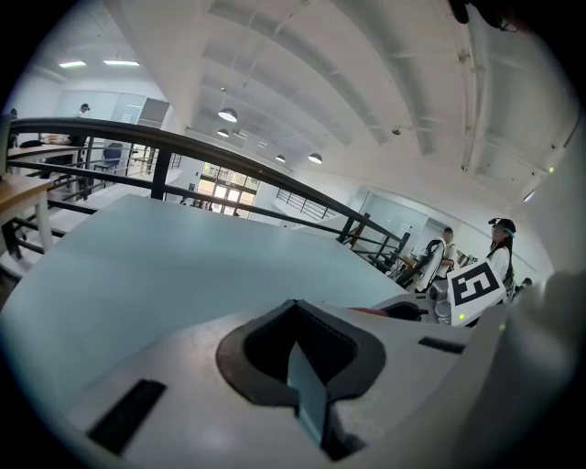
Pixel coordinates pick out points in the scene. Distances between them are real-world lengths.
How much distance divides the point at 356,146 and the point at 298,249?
5317mm

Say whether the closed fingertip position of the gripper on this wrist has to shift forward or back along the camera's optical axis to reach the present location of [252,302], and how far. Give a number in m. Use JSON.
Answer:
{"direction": "forward", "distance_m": 0.110}

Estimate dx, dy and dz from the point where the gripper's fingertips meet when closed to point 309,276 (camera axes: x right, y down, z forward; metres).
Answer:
(0.036, 0.073, 0.275)

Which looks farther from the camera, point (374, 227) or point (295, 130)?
point (295, 130)

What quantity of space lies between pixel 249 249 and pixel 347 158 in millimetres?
5369

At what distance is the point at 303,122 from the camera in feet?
12.954

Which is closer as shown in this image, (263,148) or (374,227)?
(374,227)

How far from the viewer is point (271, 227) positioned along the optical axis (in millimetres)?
679

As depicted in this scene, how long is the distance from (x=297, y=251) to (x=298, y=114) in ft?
16.124

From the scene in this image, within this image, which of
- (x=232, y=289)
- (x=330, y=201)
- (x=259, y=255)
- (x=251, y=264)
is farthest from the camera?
(x=330, y=201)

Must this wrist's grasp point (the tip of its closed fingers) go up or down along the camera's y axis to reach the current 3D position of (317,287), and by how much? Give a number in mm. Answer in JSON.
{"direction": "down", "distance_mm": 91}

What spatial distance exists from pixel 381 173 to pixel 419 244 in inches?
111.95

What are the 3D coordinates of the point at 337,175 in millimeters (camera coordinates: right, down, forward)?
(1605, -2134, 4860)

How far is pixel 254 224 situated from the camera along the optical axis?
24.01 inches

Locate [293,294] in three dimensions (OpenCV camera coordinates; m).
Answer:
(-0.003, 0.136, 0.285)

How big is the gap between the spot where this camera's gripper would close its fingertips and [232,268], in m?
0.224

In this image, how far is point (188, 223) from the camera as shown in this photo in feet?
1.211

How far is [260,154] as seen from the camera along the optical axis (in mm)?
5957

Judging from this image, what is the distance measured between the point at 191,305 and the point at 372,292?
1.690 feet

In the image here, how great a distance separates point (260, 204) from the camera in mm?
7052

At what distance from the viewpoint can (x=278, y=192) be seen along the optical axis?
7.102 m

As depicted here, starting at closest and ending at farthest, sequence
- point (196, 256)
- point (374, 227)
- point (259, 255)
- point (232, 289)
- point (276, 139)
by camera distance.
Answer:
point (232, 289) → point (196, 256) → point (259, 255) → point (374, 227) → point (276, 139)

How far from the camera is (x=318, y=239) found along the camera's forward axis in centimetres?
83.9

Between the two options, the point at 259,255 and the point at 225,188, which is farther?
the point at 225,188

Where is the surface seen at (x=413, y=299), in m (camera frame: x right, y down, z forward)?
(0.178, 0.102, 0.157)

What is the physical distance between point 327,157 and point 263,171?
546.9 centimetres

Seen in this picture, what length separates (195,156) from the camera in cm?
47.4
